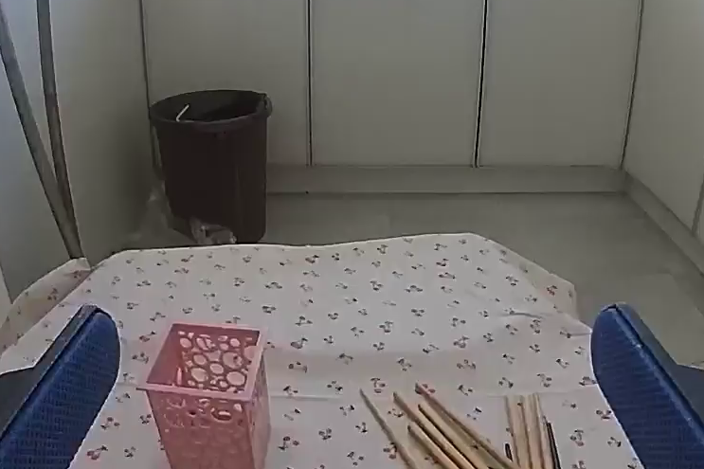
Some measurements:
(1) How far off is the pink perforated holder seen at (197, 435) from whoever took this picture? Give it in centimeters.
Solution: 35.9
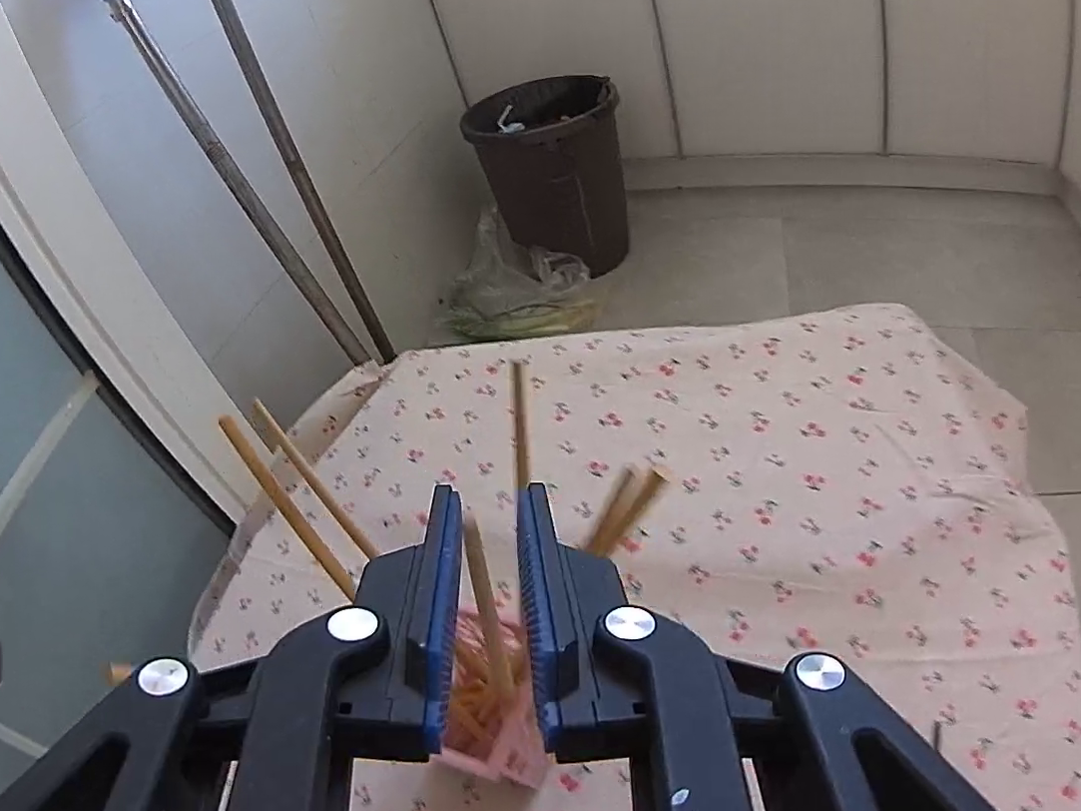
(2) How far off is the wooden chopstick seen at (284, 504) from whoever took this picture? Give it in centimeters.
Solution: 26.0
